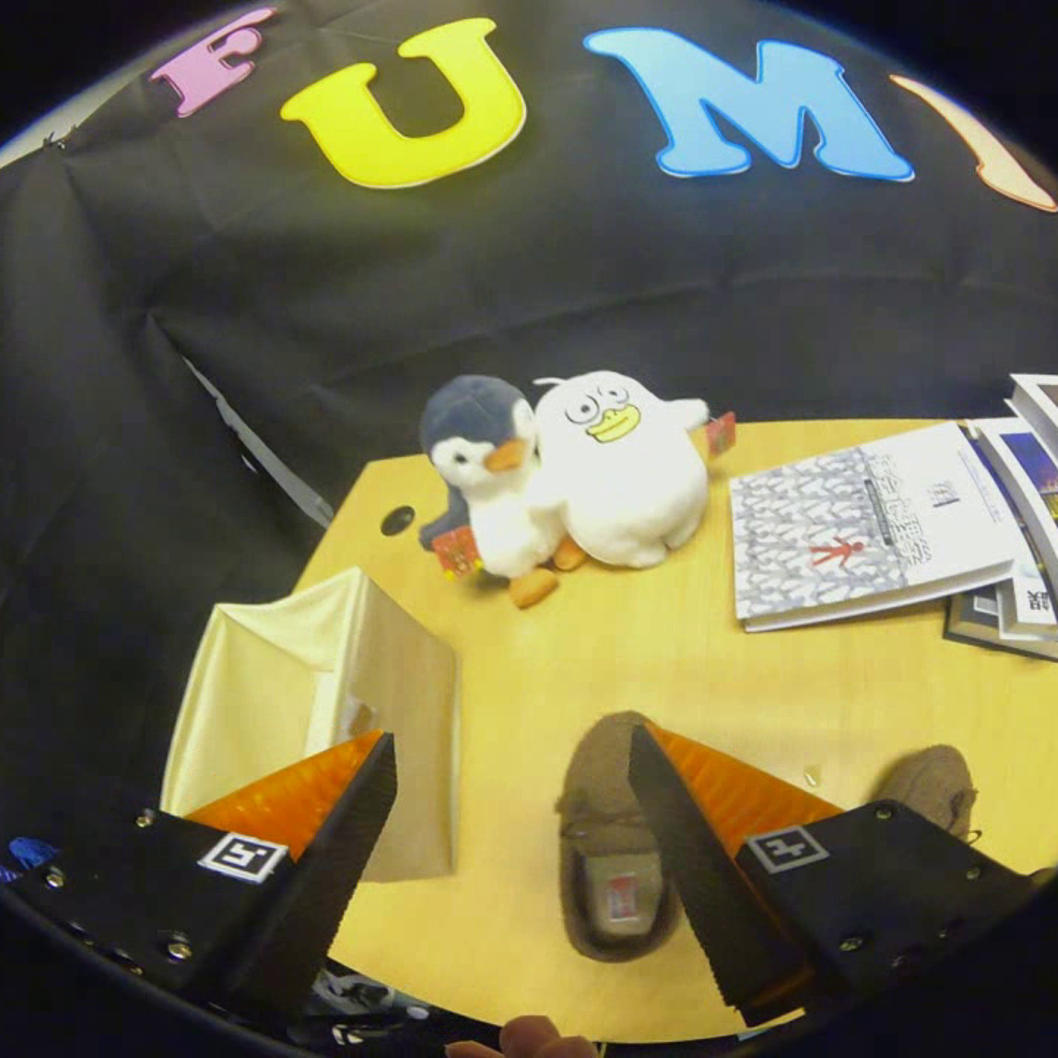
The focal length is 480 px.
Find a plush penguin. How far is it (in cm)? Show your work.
Position in the image: (619, 482)
Opposite edges: (541, 463), (707, 475)
Span in the image = √((707 − 541)² + (475 − 463)²) = 166 px
Physical span ≈ 14.4 cm
Depth = focal length × physical span ÷ span in the image = 480 × 14.4 ÷ 166 = 41.6 cm
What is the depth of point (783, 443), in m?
0.49
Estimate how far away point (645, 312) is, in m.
0.50
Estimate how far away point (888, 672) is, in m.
0.29
